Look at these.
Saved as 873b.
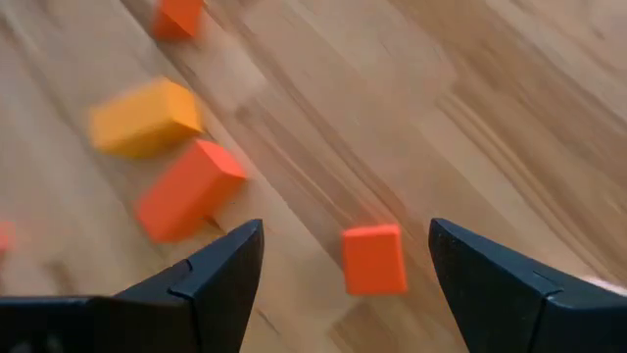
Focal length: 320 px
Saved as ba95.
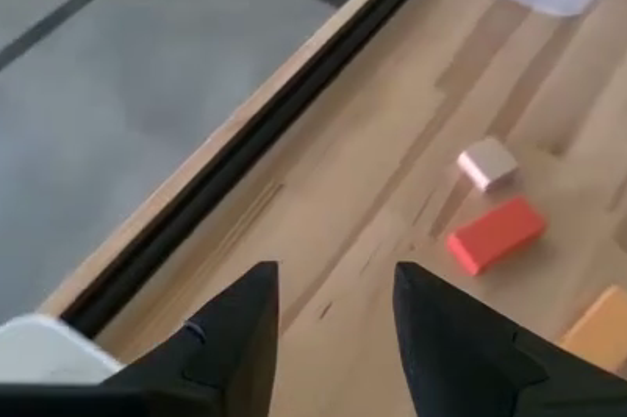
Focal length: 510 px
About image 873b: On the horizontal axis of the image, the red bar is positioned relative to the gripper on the left.
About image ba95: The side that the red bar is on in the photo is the right.
